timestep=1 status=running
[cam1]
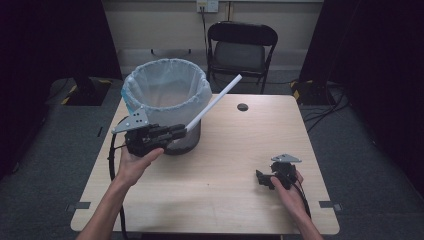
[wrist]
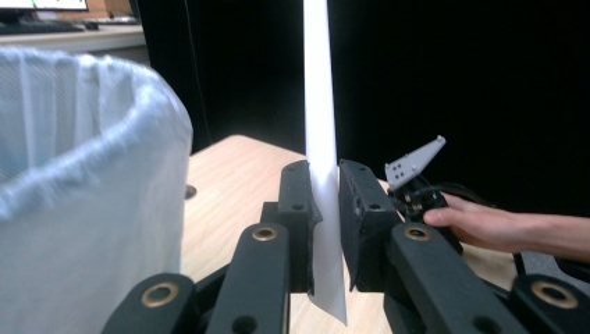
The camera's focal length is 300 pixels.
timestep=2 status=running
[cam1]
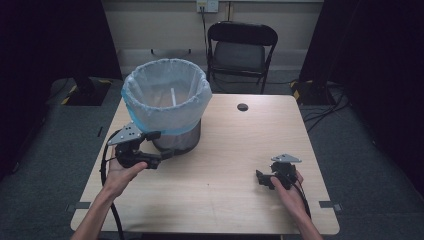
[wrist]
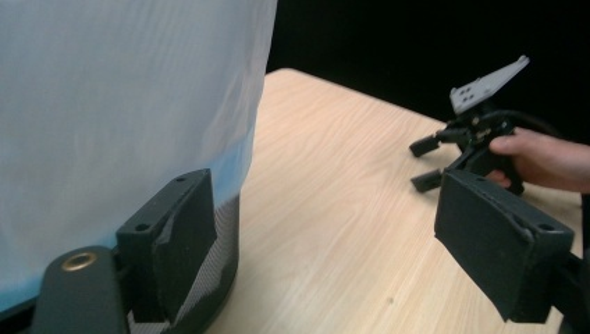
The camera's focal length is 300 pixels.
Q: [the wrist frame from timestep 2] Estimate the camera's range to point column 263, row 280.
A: I'd say 290 mm.
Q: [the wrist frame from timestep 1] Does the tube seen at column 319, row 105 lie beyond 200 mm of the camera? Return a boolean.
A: false
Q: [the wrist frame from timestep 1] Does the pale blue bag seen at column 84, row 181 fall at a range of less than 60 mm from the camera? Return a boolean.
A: false
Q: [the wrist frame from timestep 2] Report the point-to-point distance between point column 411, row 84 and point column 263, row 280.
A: Best guess: 1207 mm.
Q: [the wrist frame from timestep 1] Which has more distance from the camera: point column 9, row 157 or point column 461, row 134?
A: Point column 461, row 134, it's more distant.
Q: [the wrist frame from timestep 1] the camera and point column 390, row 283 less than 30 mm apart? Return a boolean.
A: false
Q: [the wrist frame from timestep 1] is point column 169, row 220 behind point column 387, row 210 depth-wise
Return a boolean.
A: true
